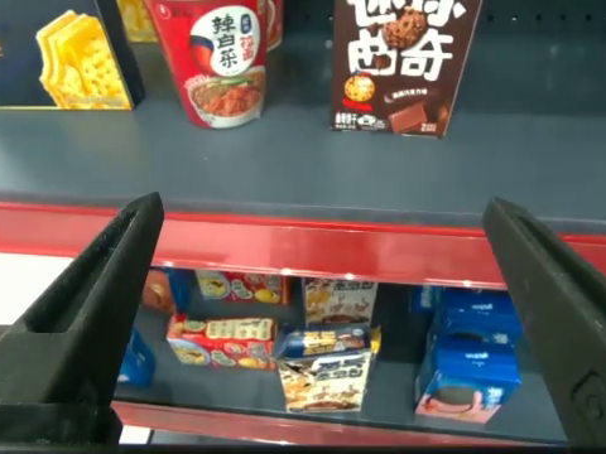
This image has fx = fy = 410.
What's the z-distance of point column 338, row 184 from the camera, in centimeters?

I'd say 29.3 cm.

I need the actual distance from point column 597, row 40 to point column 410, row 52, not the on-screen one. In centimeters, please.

About 29.1 cm.

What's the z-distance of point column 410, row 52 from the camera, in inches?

About 11.0 in.

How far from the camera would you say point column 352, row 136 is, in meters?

Its depth is about 0.328 m.

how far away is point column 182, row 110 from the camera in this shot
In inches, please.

The camera is 14.0 in from point column 182, row 110.

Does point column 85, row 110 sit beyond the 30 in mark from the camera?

Nope.

